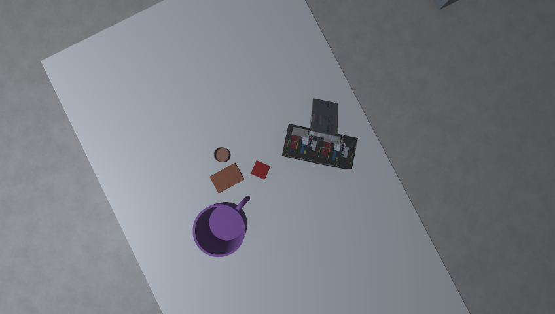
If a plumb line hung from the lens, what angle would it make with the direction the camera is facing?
3°.

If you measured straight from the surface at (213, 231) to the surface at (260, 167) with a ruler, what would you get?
17.3 cm.

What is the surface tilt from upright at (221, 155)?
90°.

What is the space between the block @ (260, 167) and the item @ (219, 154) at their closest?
5.7 cm.

